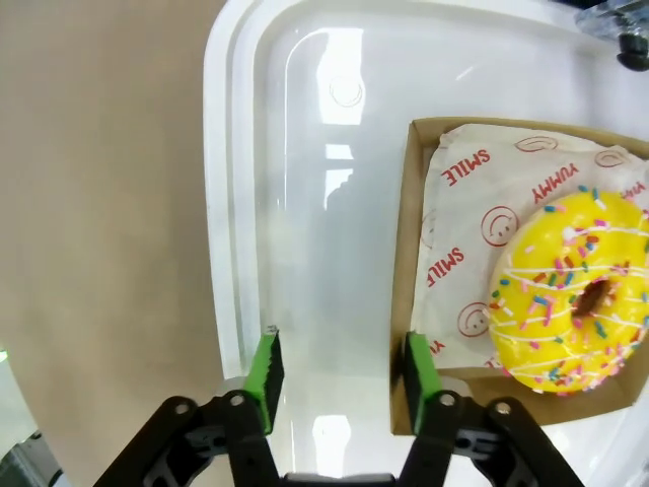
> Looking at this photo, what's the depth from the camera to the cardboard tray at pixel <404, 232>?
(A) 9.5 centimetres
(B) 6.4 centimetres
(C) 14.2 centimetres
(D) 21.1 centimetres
C
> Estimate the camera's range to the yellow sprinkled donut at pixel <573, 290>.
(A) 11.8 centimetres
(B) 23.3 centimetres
A
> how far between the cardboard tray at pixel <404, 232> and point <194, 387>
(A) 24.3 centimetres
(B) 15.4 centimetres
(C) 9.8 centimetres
B
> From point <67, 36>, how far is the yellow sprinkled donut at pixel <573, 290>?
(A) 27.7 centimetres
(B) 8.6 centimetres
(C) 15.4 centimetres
A
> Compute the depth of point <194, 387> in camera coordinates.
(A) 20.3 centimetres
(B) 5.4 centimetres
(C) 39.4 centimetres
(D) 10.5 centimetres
A
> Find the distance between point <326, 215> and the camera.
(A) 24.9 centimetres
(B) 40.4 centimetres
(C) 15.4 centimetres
C
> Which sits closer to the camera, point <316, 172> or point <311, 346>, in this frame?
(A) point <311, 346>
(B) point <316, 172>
B
